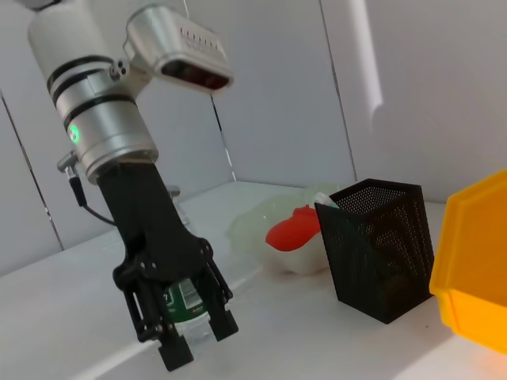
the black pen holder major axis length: 13.8 centimetres
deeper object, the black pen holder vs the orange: the orange
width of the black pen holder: 9.7 centimetres
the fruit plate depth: 66.5 centimetres
